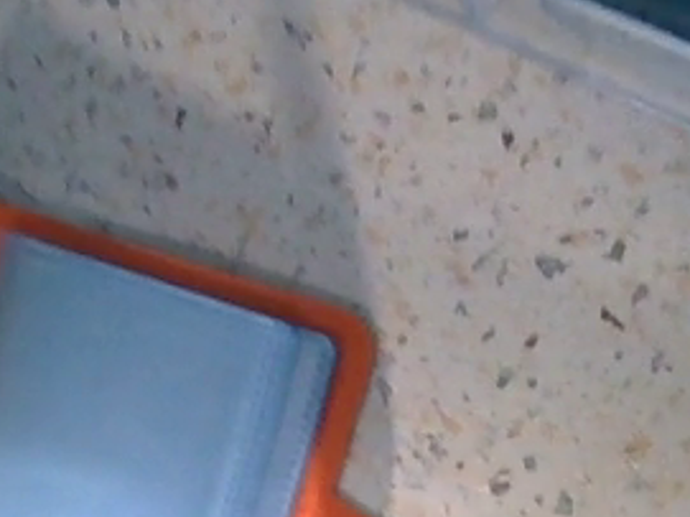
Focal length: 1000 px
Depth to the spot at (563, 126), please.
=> 159 mm.
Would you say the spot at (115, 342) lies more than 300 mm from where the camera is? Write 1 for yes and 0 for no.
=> 0
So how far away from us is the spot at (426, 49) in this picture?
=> 168 mm.
